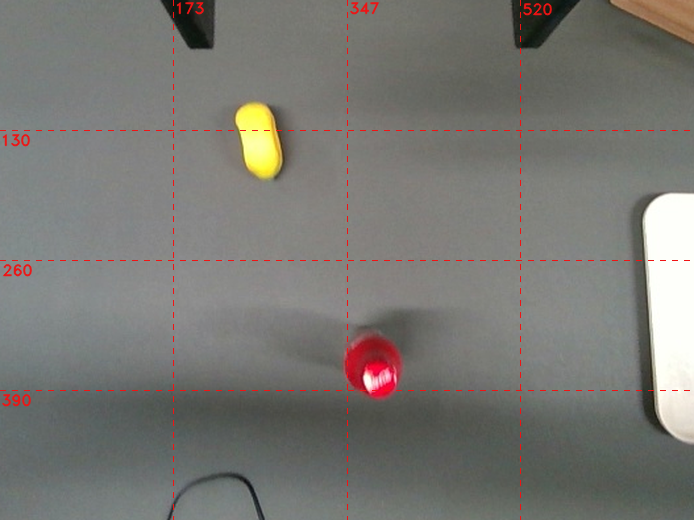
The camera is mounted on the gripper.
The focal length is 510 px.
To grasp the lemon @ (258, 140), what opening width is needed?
42 mm.

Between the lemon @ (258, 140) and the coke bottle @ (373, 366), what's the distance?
274 mm.

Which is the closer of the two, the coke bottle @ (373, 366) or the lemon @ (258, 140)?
The coke bottle.

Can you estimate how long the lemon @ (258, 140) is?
87 mm.

